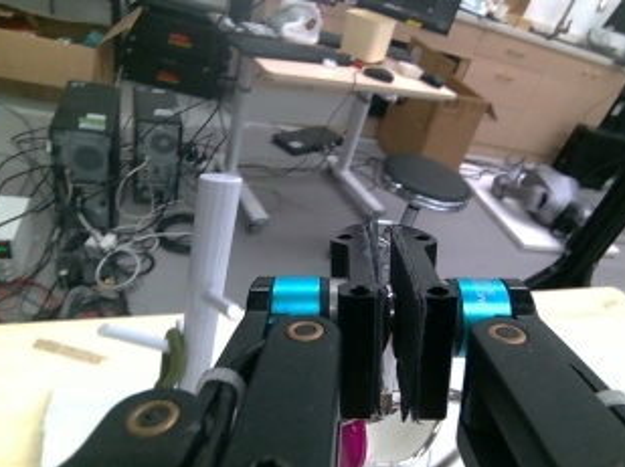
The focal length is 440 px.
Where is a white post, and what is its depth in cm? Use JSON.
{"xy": [217, 203], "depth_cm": 20.7}
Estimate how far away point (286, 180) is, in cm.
212.0
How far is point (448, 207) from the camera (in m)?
1.390
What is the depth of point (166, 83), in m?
2.605
